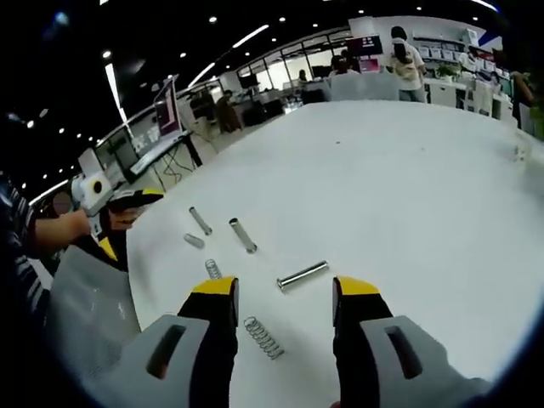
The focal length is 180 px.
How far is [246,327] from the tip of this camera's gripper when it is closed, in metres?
0.091

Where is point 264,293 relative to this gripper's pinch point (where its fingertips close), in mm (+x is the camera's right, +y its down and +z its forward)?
(-21, 46, 63)

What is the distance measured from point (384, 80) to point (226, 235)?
1132 millimetres

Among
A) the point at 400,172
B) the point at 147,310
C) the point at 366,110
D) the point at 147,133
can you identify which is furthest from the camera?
the point at 147,133

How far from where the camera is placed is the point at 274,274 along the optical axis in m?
0.206

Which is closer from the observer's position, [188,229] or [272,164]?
[188,229]

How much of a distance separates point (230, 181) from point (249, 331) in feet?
1.213

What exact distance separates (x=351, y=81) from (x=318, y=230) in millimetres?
1105

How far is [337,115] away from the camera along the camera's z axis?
681 mm

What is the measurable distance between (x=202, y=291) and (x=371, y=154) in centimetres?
39.6

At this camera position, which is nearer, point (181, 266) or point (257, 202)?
point (181, 266)

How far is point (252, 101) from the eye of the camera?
4.668 m

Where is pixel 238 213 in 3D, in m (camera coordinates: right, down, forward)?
(-0.076, 0.024, 0.332)

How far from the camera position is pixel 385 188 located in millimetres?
257

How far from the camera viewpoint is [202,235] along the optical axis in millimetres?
313

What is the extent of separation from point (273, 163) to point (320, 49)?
520.0cm

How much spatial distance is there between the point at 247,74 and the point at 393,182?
6.161 m

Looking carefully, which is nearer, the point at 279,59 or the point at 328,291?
the point at 328,291

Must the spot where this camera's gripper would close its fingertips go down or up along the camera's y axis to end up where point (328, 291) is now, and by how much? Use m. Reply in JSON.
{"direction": "down", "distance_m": 0.033}

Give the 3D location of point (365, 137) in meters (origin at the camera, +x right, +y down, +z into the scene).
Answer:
(0.236, -0.173, 0.428)

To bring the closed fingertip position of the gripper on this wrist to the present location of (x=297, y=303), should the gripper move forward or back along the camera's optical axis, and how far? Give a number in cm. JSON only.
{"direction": "forward", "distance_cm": 4.2}

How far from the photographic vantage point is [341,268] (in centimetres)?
18.4

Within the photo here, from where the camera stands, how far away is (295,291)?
18.0cm

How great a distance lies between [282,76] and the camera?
4.573 metres

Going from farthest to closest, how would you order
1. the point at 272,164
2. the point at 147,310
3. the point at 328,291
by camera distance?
1. the point at 272,164
2. the point at 147,310
3. the point at 328,291

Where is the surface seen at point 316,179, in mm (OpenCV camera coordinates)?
(72, -40, 338)

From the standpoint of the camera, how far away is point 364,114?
1.988 ft
